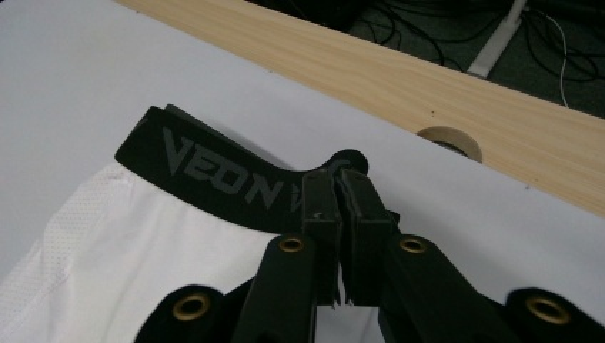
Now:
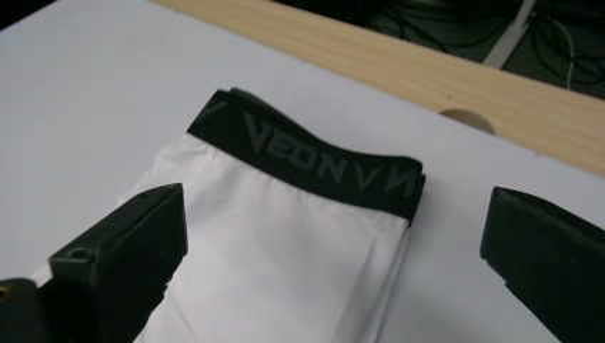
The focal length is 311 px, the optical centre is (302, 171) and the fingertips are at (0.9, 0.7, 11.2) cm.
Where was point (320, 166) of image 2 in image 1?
[249, 189]
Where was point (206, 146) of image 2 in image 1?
[122, 171]
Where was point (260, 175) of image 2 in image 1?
[174, 201]
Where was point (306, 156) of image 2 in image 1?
[233, 177]
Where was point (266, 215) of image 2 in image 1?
[176, 249]
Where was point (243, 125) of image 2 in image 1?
[160, 142]
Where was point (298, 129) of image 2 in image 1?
[227, 144]
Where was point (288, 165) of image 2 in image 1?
[210, 188]
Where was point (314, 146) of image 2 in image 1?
[245, 165]
